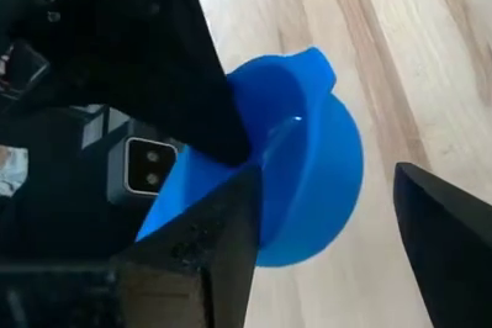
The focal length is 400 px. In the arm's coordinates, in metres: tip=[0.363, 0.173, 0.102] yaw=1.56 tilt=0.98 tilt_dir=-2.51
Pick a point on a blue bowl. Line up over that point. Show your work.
Blue bowl: at (326, 176)
Spot straight below the gripper: (463, 213)
Error right in the image ≈ -0.008 m
Error up in the image ≈ 0.003 m
Image right, in the arm's axes = (cos(yaw), sin(yaw)) = (cos(1.56), sin(1.56)) = (0.011, 1.000)
Image up, in the arm's axes = (-sin(yaw), cos(yaw)) = (-1.000, 0.011)
Move = error right × image right + error up × image up = -0.008 × (0.011, 1.000) + 0.003 × (-1.000, 0.011) = (-0.003, -0.008) m
Goal = tip + move = (0.363, 0.173) + (-0.003, -0.008) = (0.360, 0.165) m
Distance to move = √((-0.003)² + (-0.008)²) = 0.009 m
Already lined up (within 0.02 m)? 0.009 < 0.02, so yes
